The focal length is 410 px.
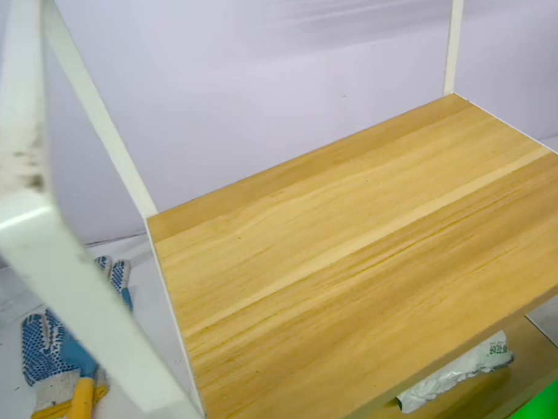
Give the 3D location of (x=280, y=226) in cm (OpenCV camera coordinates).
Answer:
(0.3, 1.2, 28.7)

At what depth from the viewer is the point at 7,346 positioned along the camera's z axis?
54.6 centimetres

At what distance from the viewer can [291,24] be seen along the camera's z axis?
1.635ft

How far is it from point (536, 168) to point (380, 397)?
0.20 m

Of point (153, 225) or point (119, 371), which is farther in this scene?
point (153, 225)

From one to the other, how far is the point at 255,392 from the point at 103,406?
0.33 metres

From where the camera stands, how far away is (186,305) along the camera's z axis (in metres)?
0.25

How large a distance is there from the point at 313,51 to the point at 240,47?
0.09m

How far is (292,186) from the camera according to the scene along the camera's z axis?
0.32m

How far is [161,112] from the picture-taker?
1.796 ft

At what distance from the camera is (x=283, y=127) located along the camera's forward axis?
0.57 m

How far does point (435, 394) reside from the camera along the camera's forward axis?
1.062ft

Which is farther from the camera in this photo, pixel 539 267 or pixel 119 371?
pixel 539 267

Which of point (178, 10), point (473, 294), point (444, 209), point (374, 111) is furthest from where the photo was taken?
point (374, 111)

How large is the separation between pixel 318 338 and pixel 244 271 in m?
0.07

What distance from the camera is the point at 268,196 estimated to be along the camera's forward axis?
313 millimetres

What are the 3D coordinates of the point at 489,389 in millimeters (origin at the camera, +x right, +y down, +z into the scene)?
(189, 152, 336)

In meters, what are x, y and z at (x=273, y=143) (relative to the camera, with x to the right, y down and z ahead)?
(-0.003, -0.083, 0.583)

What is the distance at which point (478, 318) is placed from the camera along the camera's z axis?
205 mm

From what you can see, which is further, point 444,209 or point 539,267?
point 444,209

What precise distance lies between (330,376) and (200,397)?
0.07 meters

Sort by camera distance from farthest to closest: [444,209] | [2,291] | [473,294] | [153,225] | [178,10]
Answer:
[2,291], [178,10], [153,225], [444,209], [473,294]

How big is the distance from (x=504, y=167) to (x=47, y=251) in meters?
0.29
